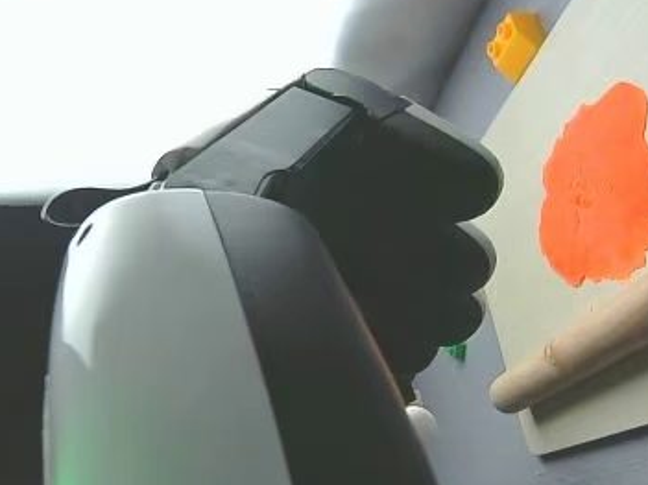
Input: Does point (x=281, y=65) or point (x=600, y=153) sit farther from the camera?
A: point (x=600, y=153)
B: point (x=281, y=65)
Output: B
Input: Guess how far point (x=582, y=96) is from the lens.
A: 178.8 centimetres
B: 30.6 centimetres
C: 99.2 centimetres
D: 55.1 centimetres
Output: B
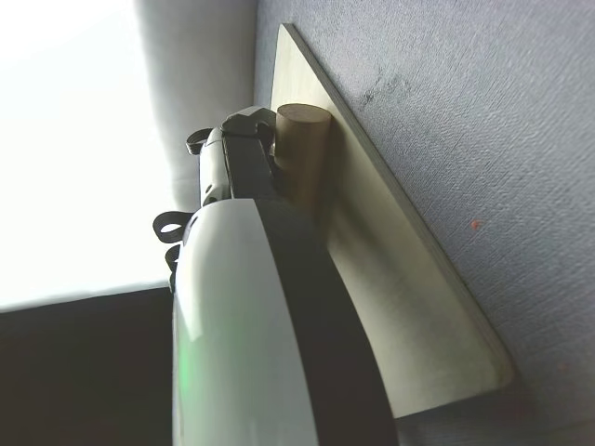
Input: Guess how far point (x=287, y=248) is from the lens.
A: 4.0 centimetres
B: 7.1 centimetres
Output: B
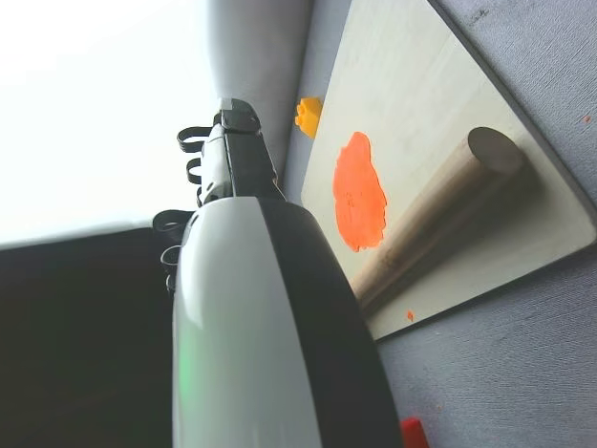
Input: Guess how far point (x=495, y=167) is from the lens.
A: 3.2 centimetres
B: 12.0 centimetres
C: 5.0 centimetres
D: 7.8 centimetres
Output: B
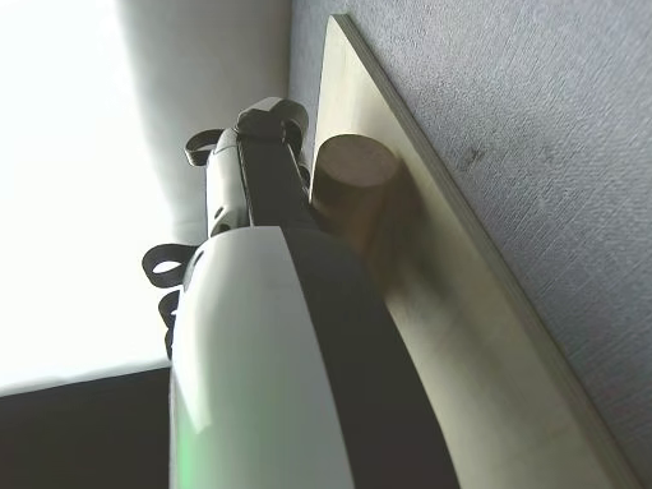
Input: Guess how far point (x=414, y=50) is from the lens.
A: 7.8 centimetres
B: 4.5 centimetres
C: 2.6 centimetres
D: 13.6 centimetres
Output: D
